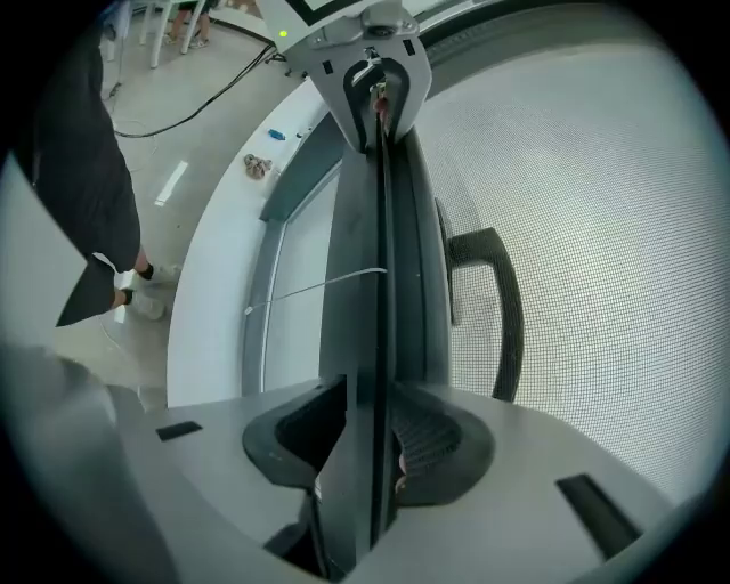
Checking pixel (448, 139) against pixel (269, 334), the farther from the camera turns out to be pixel (269, 334).
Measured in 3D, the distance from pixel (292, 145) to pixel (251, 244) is 0.613 m.
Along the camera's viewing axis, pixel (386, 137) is 0.149 m out.
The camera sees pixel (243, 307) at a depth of 0.617 m.
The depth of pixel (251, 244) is 0.662 m.
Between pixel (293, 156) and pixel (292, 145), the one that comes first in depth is pixel (293, 156).
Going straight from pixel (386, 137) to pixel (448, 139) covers 0.113 m.
